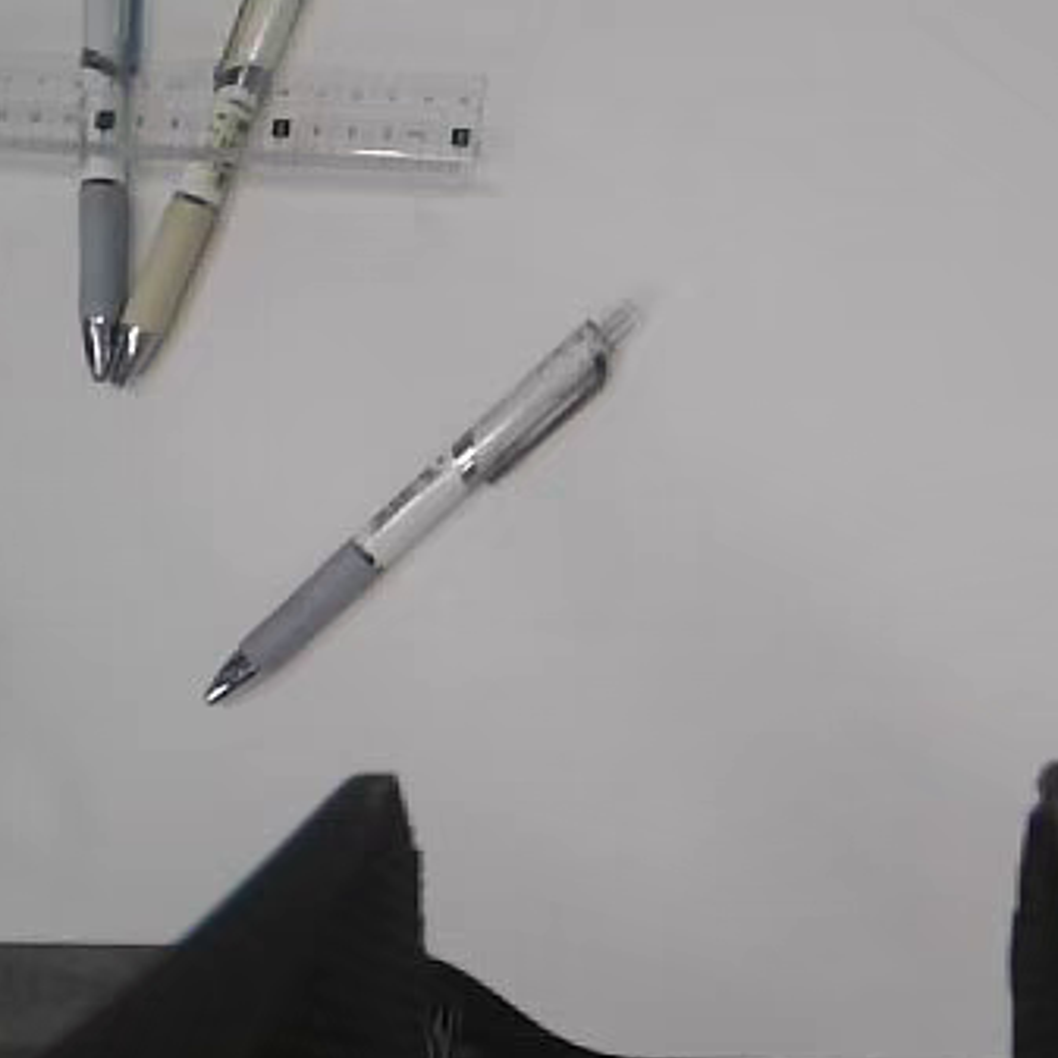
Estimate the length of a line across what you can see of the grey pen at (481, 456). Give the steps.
Physical size ~ 14.8 cm
Opposite edges: (213, 702), (635, 316)
Size in pixels = sqrt((635 - 213)**2 + (702 - 316)**2) = 572 px
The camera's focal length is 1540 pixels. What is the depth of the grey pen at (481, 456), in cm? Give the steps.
Depth = focal length * physical size / size in pixels = 1540 * 14.8 / 572 = 39.8 cm
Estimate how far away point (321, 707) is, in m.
0.40
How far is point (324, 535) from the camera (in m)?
0.41
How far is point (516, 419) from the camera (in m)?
0.40
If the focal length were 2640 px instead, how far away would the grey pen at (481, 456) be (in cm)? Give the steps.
Depth = focal length * physical size / size in pixels = 2640 * 14.8 / 572 = 68.3 cm
